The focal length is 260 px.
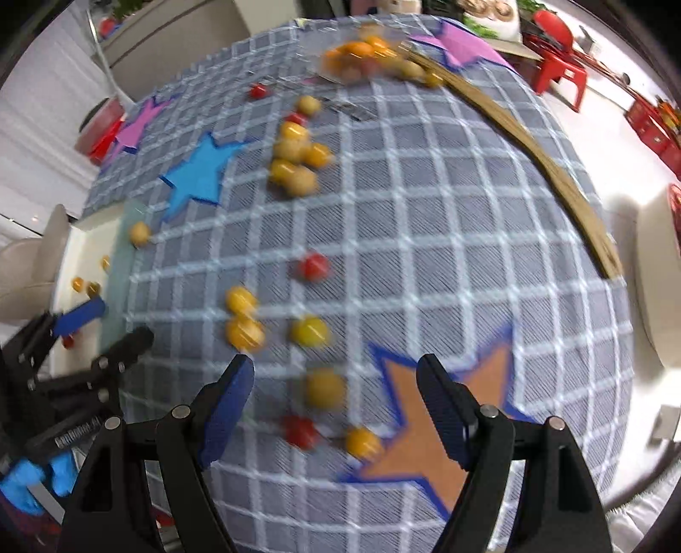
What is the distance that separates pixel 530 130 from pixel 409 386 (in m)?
0.282

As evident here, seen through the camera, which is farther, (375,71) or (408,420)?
(375,71)

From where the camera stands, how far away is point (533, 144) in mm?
168

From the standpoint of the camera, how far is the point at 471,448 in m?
0.058

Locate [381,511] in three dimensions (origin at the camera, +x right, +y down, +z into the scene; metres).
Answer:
(0.034, 0.160, 0.136)

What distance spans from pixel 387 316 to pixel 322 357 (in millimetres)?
51

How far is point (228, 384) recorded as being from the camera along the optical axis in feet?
0.279

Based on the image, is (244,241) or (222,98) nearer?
(244,241)

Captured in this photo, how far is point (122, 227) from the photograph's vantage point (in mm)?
210

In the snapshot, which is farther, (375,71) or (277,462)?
(375,71)

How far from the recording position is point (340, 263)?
0.610ft

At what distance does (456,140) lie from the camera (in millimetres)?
192

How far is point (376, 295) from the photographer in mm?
176

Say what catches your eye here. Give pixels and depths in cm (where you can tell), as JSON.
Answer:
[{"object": "yellow fruit", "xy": [324, 389], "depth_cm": 14.8}, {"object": "wooden strip", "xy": [545, 162]}]

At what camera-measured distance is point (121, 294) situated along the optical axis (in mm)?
216

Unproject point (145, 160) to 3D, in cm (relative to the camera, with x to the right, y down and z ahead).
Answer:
(-28.6, -19.7, 28.3)

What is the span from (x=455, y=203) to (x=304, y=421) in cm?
19.1

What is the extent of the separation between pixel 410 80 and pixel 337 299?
26.6 centimetres
